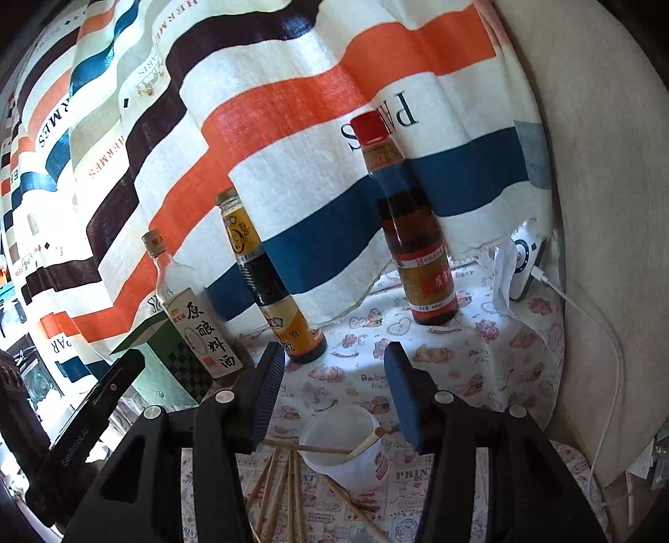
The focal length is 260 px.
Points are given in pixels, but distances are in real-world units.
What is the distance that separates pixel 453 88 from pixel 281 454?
564 mm

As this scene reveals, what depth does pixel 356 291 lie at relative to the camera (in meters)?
0.276

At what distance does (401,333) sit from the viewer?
311 mm

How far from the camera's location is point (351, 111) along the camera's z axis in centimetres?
25.0

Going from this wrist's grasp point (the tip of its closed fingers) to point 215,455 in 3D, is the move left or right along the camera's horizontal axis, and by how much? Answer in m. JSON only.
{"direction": "left", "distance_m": 0.033}

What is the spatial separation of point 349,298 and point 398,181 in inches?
5.28

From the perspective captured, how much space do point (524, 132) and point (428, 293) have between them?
8.18 inches

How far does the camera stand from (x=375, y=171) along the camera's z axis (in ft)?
0.827

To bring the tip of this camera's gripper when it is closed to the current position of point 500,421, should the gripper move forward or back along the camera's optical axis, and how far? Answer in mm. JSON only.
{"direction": "back", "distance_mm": 69}

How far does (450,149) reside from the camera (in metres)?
0.195

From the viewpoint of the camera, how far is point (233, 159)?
0.673ft

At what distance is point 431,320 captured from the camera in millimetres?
294

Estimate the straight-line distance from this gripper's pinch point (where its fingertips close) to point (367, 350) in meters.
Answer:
0.192

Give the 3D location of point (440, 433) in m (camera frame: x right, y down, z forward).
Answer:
(0.031, 0.045, 0.061)

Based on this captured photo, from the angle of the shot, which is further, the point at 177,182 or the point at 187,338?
the point at 187,338

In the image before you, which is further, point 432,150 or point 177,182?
point 177,182

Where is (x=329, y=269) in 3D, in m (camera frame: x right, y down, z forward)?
(-0.005, -0.012, 0.254)

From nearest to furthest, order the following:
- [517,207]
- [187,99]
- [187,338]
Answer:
[187,99] → [517,207] → [187,338]

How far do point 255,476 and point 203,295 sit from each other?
31.4cm

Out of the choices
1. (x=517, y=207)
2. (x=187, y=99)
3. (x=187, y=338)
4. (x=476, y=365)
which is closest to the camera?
(x=187, y=99)

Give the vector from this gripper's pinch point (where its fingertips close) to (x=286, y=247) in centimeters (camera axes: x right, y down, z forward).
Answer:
(-4.7, -6.9, 11.2)

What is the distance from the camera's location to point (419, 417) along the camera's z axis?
67 mm

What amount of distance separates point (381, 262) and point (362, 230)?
0.166 feet

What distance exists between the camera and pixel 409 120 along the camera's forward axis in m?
0.195

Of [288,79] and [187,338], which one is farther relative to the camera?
[187,338]

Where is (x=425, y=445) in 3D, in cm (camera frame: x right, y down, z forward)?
(2.7, 4.8, 6.1)

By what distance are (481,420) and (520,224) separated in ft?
0.887
